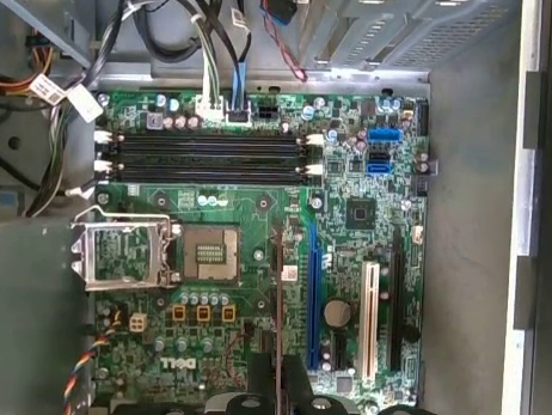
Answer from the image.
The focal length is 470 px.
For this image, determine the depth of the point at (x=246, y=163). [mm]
344 millimetres.
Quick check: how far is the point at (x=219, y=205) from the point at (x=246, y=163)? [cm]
3.7 centimetres.
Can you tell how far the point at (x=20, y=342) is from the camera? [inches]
9.6 inches.
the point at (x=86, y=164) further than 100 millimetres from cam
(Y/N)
Y.
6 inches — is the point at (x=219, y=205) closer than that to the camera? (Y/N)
N.
